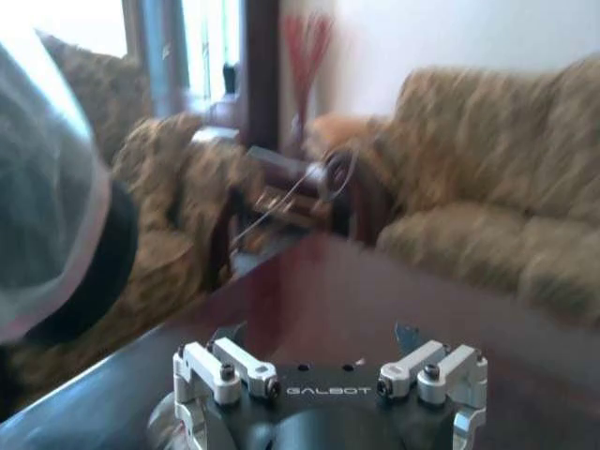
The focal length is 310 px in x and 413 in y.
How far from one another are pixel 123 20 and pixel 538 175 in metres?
3.562

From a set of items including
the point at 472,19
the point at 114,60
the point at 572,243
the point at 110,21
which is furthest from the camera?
the point at 110,21

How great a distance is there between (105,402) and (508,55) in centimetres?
210.4

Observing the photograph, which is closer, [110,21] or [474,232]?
[474,232]

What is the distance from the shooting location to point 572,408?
1.549ft

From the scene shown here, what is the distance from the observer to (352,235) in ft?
4.744

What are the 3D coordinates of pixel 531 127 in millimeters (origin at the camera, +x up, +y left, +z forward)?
(366, -1089, 1446)

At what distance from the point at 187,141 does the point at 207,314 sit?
2.470 feet

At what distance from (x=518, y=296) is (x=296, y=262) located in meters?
0.780

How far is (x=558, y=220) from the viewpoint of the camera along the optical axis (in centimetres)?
138.0

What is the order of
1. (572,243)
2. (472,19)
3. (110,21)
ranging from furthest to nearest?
1. (110,21)
2. (472,19)
3. (572,243)

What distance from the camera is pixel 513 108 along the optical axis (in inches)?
58.07

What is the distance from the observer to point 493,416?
0.451 metres

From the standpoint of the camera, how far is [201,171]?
1179 millimetres

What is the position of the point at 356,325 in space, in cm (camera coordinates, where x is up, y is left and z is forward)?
(-14.9, -11.0, 62.8)

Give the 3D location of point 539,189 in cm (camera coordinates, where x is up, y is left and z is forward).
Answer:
(13.9, -111.6, 142.8)

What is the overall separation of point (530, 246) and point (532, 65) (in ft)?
3.096

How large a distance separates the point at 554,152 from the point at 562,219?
237mm

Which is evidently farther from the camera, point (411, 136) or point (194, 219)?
point (411, 136)

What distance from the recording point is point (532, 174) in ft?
4.733

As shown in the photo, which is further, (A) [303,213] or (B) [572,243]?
(A) [303,213]

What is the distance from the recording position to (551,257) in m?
1.044

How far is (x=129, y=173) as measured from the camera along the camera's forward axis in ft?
3.914
